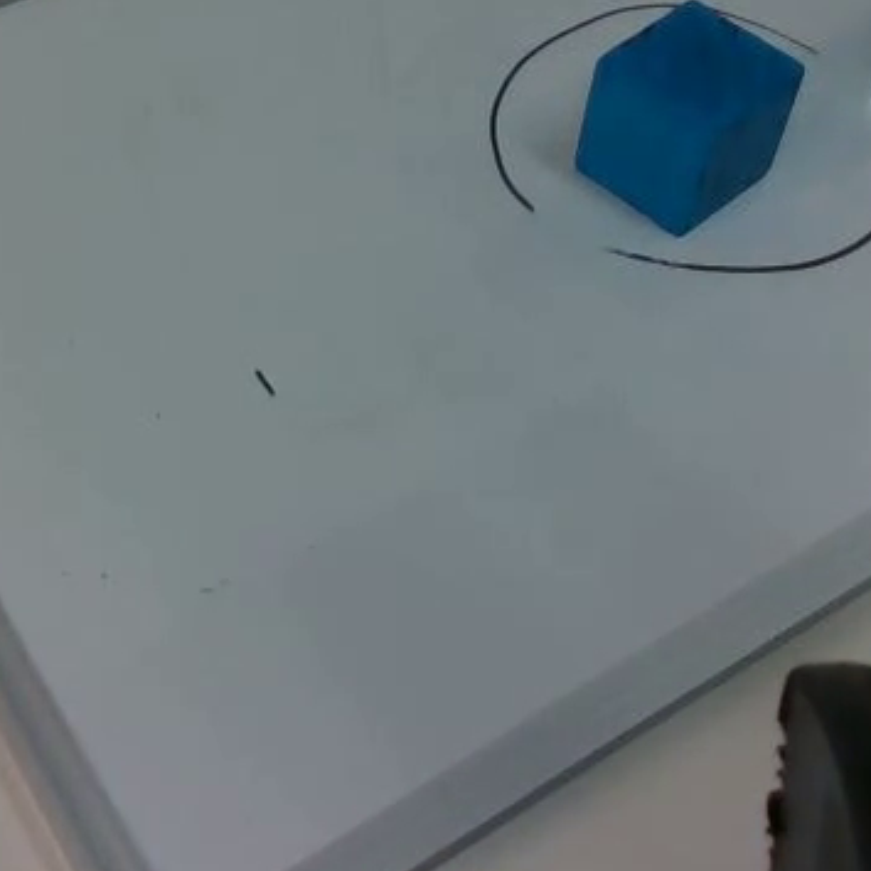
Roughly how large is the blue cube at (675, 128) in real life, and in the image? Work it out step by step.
Real size ≈ 6.9 cm
Edges: (629, 205), (737, 26)
Apparent size = √((737 - 629)² + (205 - 26)²) = 209 px
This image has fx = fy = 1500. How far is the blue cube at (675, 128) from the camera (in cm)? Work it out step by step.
Distance = focal length · real size / apparent size = 1500 · 6.9 / 209 = 49.5 cm
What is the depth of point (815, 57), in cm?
58.4
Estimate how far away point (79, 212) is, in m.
0.53
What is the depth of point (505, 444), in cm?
46.7
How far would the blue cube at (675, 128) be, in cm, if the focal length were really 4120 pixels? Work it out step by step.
Distance = focal length · real size / apparent size = 4120 · 6.9 / 209 = 136.0 cm
